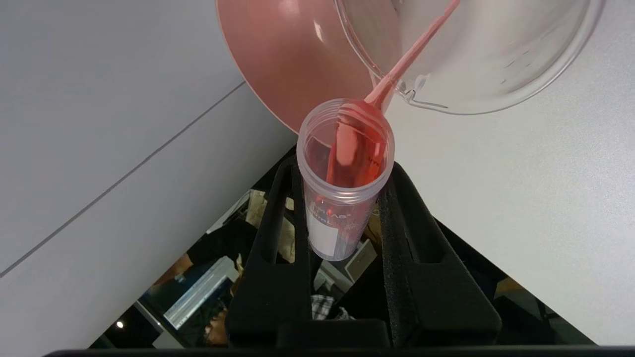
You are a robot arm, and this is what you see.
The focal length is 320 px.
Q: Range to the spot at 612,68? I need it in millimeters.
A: Approx. 169 mm
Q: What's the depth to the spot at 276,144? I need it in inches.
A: Approx. 28.0 in
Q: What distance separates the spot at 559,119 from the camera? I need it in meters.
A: Approx. 0.206 m
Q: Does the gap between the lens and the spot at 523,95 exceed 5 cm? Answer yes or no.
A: Yes
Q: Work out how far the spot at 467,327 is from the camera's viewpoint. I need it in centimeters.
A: Approx. 6.3 cm
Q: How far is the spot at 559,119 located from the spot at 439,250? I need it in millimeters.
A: Approx. 187 mm
